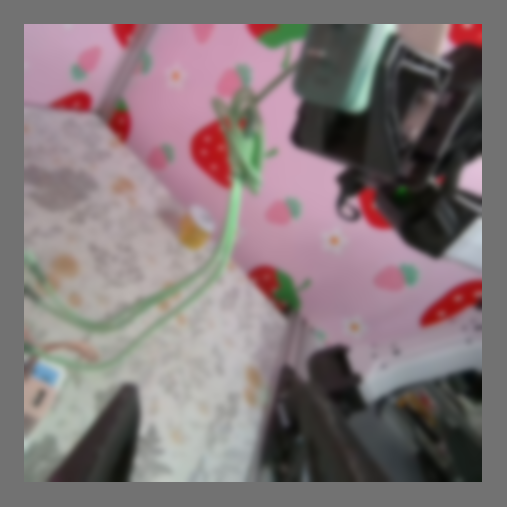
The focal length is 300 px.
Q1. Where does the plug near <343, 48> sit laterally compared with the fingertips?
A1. The side offset from the fingertips to the plug near <343, 48> works out to 5.1cm to the right.

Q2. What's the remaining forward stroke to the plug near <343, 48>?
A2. The axial distance from the jaws to the plug near <343, 48> is 7.5cm.

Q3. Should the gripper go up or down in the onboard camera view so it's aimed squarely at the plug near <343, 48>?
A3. In the gripper's camera frame, the direction toward the plug near <343, 48> is up.

